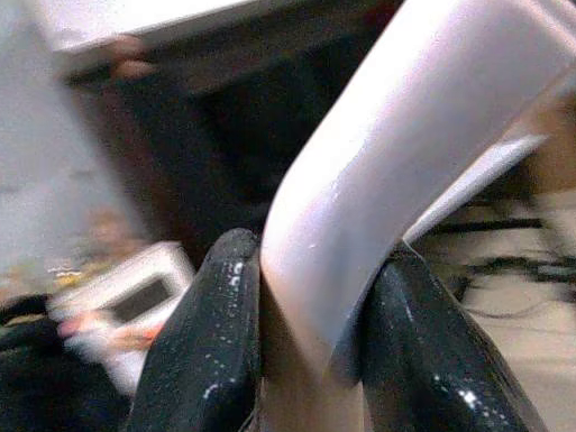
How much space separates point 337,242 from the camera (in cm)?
7.2

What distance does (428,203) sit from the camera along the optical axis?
2.93 inches

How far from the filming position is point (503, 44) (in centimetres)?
6.6

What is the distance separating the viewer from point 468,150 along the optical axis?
2.82 inches

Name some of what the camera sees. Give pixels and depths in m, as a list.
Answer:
- broom handle [404,132]: 0.069 m

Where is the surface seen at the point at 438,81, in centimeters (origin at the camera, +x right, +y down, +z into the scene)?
(2.2, -2.0, 6.7)

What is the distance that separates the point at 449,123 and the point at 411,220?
0.016m

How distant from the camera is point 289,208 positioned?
7.6 centimetres

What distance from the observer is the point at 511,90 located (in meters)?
0.068

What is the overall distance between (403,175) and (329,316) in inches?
1.02

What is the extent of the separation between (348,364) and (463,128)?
4.3cm

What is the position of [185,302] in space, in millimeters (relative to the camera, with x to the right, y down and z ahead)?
(-16, 13, 68)

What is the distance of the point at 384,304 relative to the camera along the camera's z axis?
2.75 inches

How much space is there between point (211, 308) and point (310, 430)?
3.8 cm

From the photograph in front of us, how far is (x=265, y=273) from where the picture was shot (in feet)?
0.253
